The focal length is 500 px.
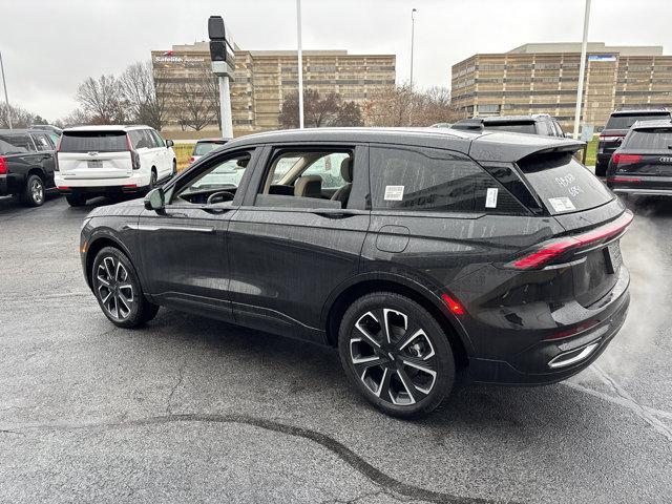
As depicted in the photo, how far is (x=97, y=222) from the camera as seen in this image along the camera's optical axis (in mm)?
4621

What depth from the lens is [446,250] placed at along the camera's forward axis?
9.04 feet

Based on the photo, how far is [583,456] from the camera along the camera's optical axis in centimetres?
269

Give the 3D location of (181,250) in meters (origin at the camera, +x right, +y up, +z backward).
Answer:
(-1.24, 0.01, -3.99)

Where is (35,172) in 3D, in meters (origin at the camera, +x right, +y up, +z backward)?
(-7.53, 1.99, -12.52)

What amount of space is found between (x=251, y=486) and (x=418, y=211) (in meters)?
1.74

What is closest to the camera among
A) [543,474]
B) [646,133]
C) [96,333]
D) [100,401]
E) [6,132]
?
[543,474]

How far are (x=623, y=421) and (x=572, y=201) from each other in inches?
54.0

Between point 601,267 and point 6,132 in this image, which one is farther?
point 6,132

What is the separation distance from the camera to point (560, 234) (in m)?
2.58

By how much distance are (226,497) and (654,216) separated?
977 cm

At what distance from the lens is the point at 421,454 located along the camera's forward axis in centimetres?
274

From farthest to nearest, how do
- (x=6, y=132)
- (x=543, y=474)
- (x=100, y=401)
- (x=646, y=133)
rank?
(x=6, y=132) → (x=646, y=133) → (x=100, y=401) → (x=543, y=474)

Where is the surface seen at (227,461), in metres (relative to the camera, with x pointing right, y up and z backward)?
(-0.59, -1.13, -2.70)

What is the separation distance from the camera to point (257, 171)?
366cm

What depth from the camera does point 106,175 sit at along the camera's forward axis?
10898 millimetres

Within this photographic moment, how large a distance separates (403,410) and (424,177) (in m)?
1.41

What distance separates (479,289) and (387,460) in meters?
1.04

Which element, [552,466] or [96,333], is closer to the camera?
[552,466]

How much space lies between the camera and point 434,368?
288cm

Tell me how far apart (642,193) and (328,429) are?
816 cm

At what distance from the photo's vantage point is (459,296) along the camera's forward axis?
2.72 metres

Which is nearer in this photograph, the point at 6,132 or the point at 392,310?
the point at 392,310
